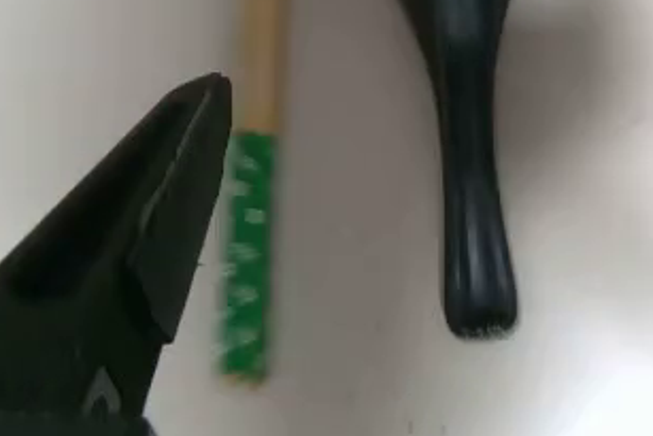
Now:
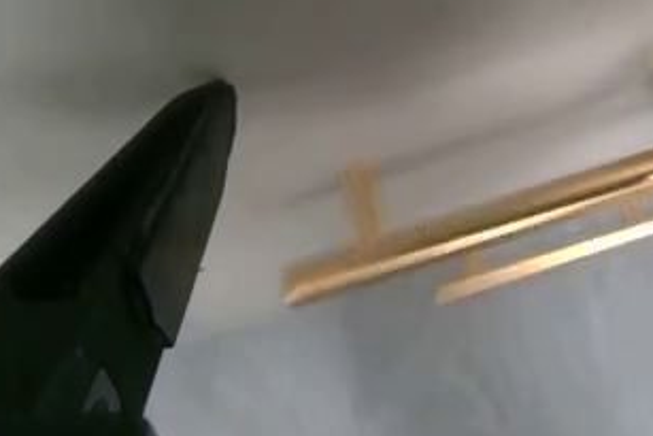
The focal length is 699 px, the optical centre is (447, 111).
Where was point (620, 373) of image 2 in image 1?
hidden
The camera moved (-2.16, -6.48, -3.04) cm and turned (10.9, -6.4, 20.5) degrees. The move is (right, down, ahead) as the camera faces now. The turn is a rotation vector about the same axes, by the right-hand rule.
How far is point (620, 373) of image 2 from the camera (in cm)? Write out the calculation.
Match in image 1: hidden, so can't triangulate
Depth ≈ 61.9 cm
